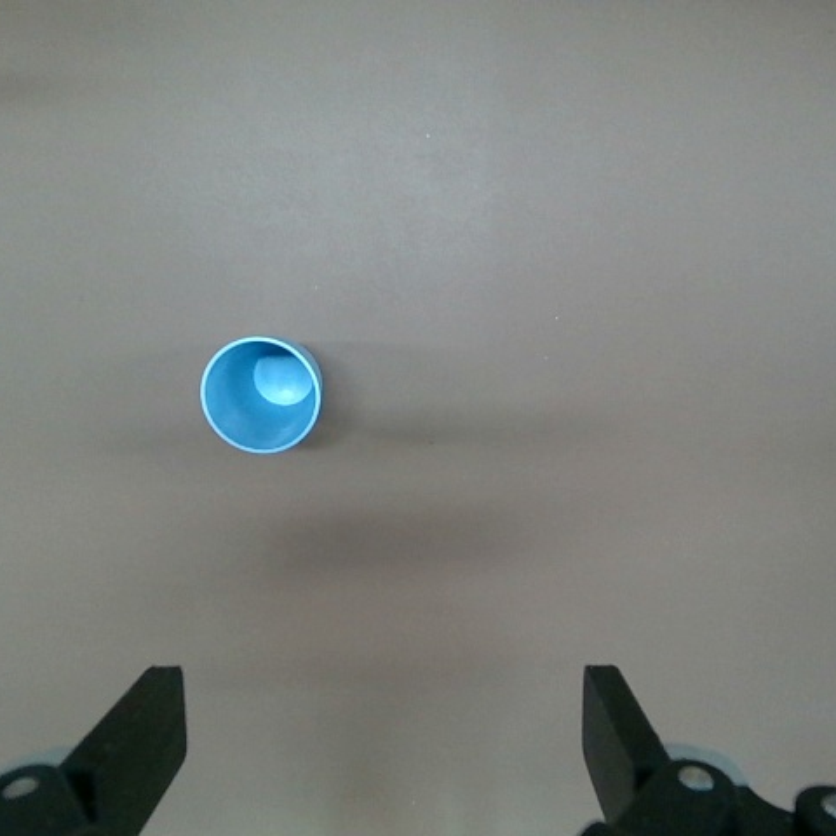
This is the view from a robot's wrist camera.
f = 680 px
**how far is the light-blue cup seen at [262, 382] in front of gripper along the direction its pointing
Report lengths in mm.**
387 mm

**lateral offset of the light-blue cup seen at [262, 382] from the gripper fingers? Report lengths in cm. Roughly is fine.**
12 cm to the left

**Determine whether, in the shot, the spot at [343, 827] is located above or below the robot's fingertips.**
below

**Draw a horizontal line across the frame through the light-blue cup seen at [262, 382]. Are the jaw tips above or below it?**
below

